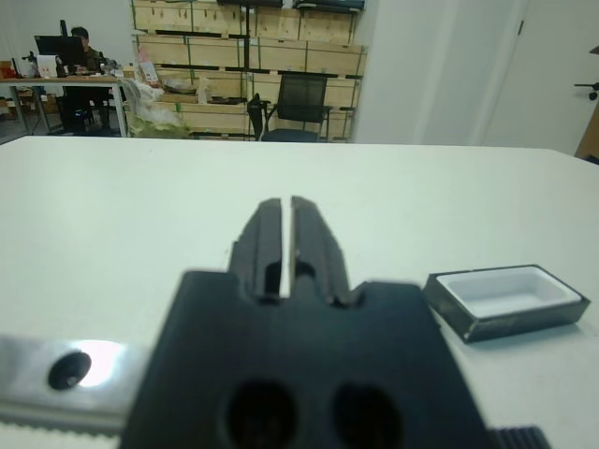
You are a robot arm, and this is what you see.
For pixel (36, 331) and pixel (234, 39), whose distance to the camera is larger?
Pixel (234, 39)
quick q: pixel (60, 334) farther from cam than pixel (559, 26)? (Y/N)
N
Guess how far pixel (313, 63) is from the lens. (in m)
2.52 meters
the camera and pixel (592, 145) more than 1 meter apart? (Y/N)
Y
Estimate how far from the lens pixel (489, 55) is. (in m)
2.25 meters
